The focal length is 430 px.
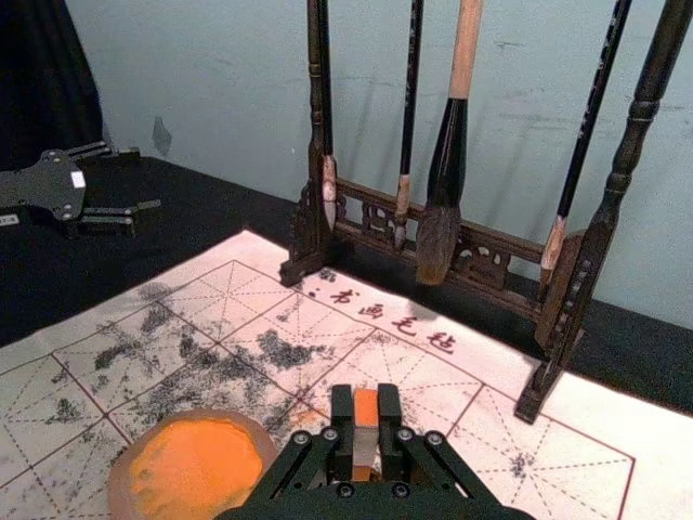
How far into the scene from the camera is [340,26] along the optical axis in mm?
465

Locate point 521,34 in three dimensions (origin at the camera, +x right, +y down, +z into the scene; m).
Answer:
(0.152, -0.194, 0.361)

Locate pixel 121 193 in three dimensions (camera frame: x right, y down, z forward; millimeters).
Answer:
(-346, -104, 660)

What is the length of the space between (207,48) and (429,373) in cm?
54.4

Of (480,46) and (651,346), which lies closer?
(651,346)

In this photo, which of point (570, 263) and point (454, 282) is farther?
point (454, 282)

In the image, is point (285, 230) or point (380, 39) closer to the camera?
point (380, 39)

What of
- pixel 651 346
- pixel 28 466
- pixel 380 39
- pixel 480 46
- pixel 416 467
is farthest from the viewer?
pixel 380 39

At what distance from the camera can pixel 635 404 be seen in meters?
0.300

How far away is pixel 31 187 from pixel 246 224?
10.14 inches

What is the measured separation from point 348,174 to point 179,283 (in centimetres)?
24.0

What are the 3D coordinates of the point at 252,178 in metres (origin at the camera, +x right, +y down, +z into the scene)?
(-0.139, -0.126, 0.655)

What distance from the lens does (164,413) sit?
30.8cm

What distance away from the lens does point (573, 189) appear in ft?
0.825

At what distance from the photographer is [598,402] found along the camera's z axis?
304 millimetres

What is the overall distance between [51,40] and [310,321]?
759 mm

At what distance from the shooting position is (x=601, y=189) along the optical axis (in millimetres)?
370

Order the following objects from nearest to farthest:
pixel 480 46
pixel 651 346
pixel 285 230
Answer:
pixel 651 346
pixel 480 46
pixel 285 230

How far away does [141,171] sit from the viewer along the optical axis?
2.446 feet

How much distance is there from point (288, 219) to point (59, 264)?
0.272 m

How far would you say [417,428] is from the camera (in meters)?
0.290

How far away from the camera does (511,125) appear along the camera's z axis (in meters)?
0.395

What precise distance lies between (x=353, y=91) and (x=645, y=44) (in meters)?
0.276
